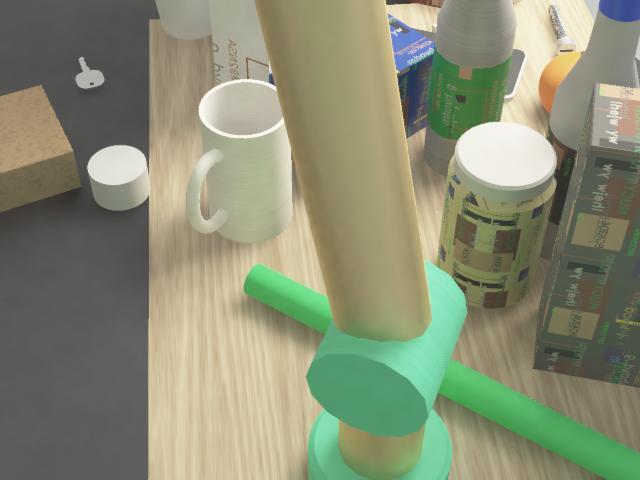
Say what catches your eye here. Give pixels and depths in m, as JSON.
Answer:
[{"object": "key", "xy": [89, 78], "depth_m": 0.949}, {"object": "cap", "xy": [119, 177], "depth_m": 0.822}]

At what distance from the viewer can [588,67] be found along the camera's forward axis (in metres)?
0.687

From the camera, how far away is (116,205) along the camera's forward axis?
32.80 inches

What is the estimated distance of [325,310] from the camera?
736 millimetres

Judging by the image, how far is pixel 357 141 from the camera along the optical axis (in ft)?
1.465

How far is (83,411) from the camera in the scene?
0.708m

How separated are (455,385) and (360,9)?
0.352 metres

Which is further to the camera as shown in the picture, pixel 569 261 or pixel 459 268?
pixel 459 268

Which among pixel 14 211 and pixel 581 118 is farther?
pixel 14 211

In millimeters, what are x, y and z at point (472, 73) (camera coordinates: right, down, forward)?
(115, -126, 783)

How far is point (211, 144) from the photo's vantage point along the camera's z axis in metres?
0.751

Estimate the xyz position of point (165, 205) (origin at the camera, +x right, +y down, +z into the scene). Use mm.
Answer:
(-125, -28, 842)

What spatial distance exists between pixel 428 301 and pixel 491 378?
20.7 centimetres

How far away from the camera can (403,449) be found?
61.1 cm

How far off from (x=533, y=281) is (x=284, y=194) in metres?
0.201

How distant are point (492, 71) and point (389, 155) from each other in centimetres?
35.1

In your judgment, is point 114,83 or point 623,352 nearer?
point 623,352

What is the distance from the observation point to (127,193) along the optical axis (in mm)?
826
